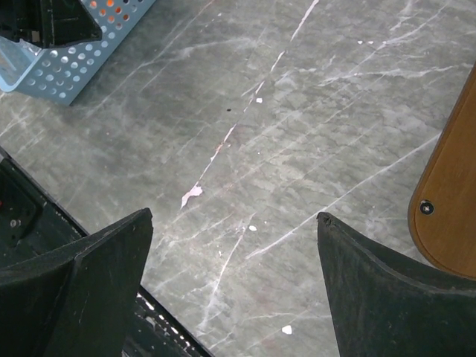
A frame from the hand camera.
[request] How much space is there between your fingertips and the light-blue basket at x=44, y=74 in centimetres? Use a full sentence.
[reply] Right now, the light-blue basket is 37 cm from the gripper tips.
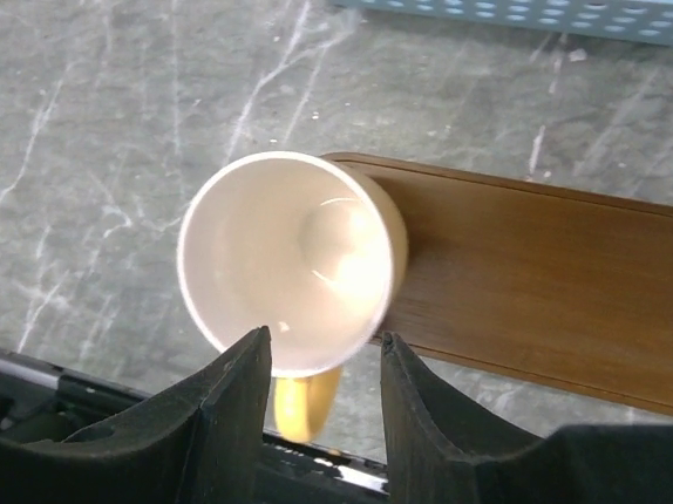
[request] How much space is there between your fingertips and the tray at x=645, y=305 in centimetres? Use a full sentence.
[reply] Right now, the tray at x=645, y=305 is 18 cm from the gripper tips.
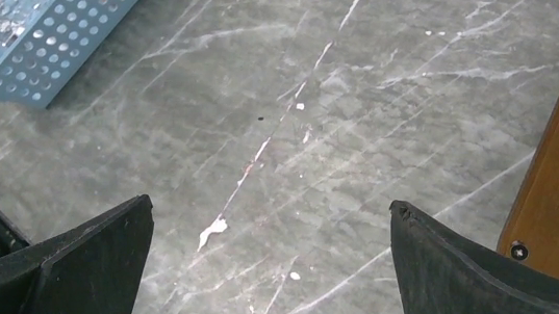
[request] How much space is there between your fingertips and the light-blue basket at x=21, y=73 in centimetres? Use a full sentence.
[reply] Right now, the light-blue basket is 38 cm from the gripper tips.
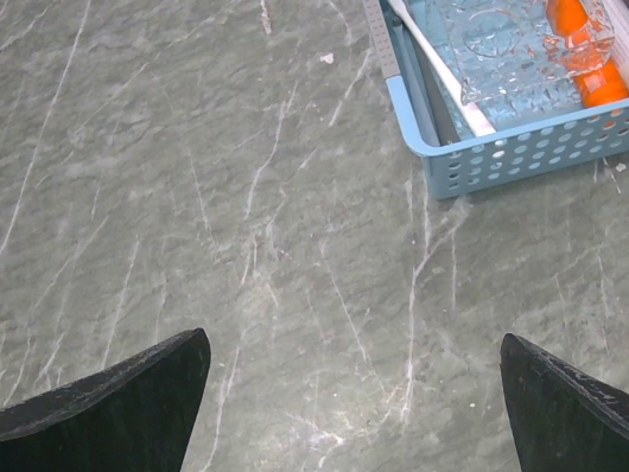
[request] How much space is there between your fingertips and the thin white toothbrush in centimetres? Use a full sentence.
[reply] Right now, the thin white toothbrush is 29 cm from the gripper tips.
